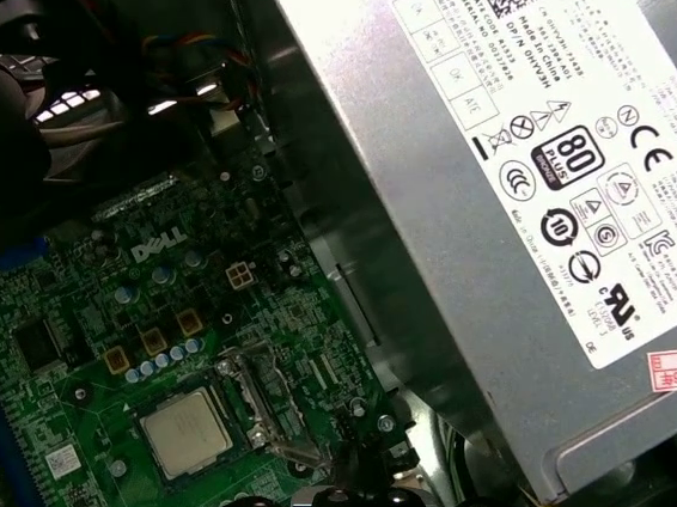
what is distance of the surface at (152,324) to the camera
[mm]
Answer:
About 218 mm
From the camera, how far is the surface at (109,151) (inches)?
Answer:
About 6.4 in
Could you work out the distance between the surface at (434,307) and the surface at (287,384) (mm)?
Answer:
About 148 mm
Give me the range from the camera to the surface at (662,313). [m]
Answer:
About 0.085 m
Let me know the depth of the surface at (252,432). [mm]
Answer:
About 214 mm
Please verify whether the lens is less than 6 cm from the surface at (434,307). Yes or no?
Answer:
No
